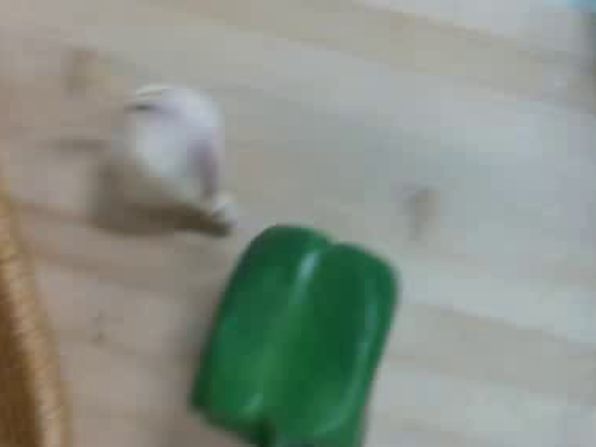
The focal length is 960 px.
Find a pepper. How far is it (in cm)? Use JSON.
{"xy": [303, 320], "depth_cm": 32.7}
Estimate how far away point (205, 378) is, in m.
0.325
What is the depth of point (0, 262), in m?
0.316
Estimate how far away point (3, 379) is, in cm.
36.1
